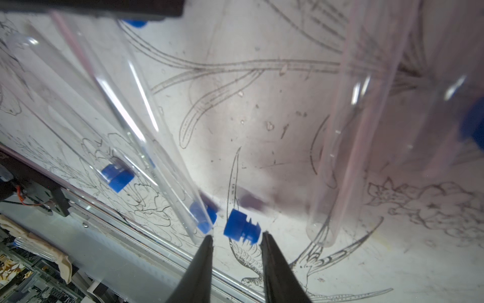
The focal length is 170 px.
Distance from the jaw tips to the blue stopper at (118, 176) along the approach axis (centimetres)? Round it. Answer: ~5 centimetres.
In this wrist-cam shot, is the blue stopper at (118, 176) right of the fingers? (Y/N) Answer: N.
